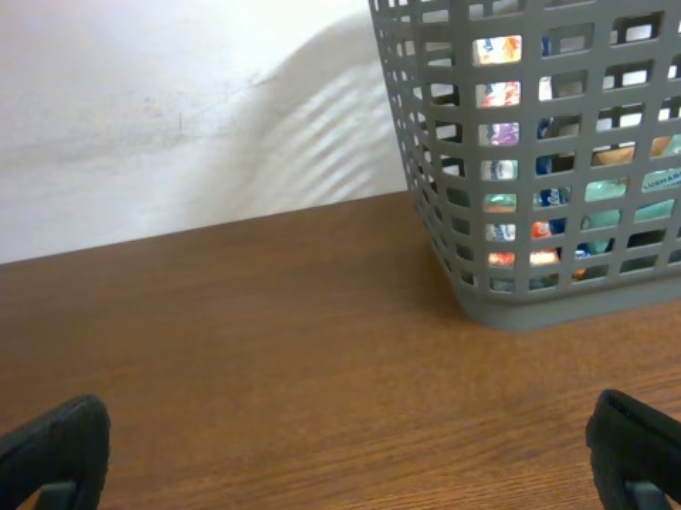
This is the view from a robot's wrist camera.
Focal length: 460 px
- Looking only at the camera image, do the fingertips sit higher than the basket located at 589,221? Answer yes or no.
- No.
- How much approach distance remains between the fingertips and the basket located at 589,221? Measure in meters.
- ~0.216 meters.
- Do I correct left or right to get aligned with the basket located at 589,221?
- Right.
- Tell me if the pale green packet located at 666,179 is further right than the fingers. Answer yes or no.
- Yes.
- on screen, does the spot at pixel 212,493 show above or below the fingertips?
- Below.
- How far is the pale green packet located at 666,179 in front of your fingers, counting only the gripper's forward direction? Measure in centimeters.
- ~21.5 centimeters.
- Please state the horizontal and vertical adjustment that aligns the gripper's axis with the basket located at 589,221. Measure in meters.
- 0.150 meters right, then 0.042 meters down.
